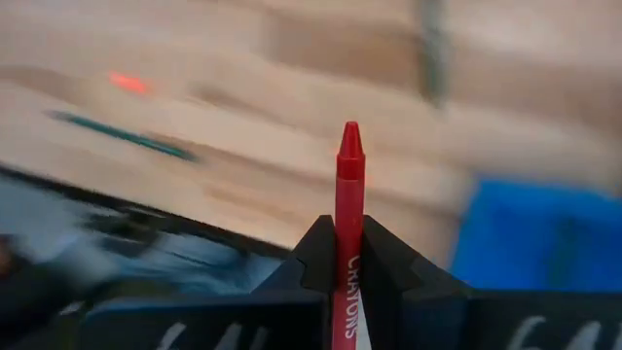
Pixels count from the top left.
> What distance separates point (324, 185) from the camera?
296 mm
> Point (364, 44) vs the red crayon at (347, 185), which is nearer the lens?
The red crayon at (347, 185)
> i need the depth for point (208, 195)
335 mm
